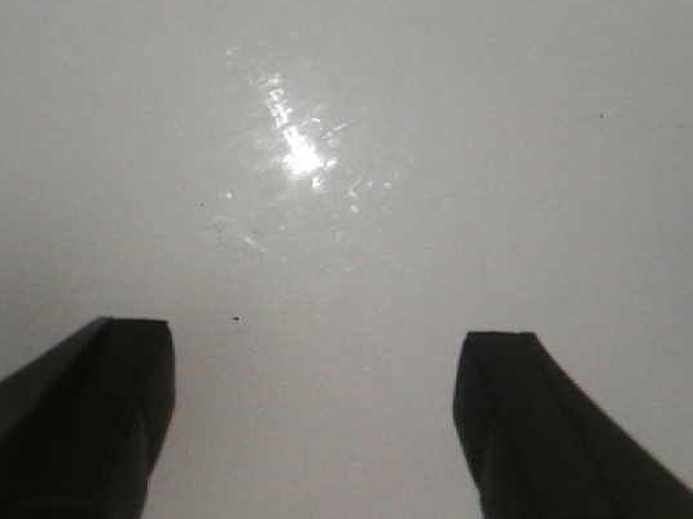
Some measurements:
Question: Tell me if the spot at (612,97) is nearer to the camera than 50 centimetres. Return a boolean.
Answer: true

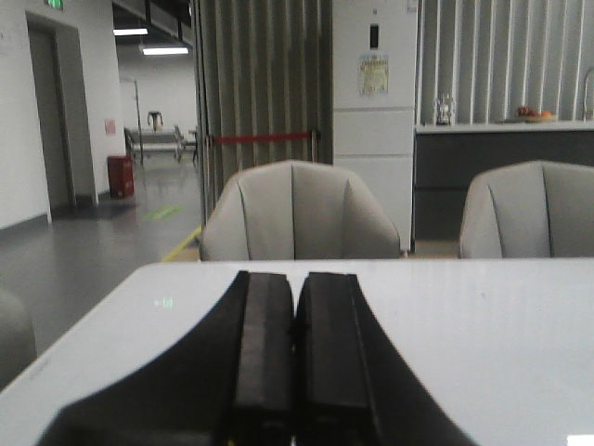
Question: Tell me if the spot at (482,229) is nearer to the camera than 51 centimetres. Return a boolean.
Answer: false

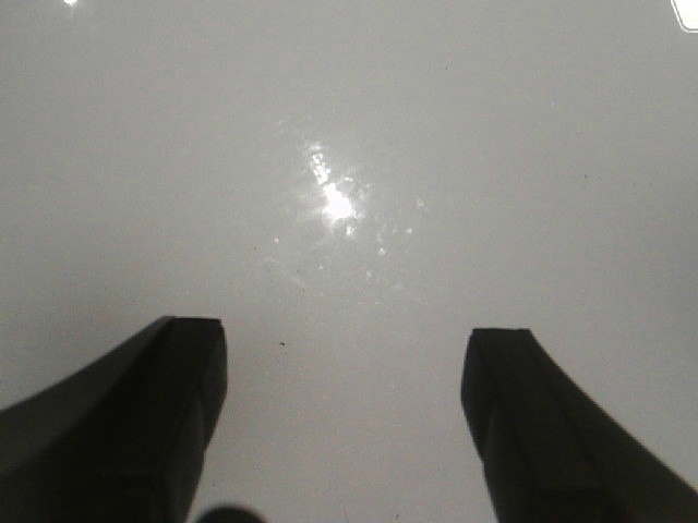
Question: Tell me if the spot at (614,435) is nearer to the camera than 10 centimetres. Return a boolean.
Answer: true

